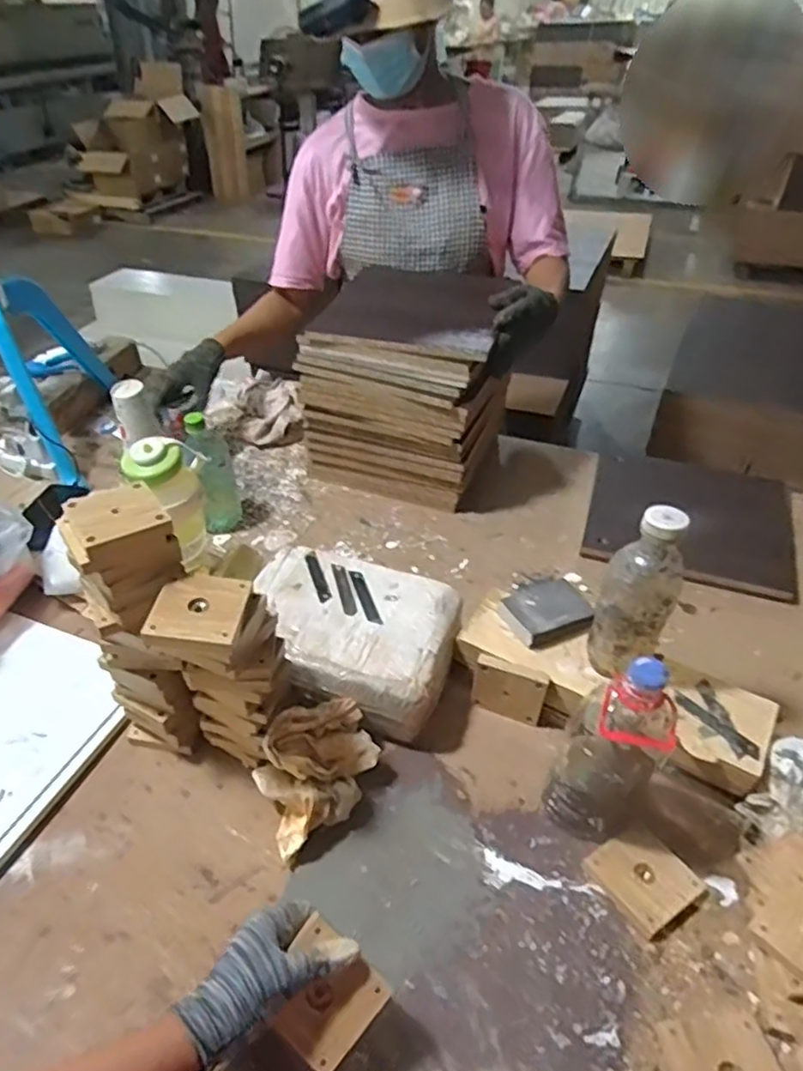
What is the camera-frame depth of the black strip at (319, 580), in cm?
86.5
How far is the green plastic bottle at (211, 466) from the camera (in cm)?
103.7
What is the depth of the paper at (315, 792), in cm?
71.0
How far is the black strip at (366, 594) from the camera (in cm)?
83.5
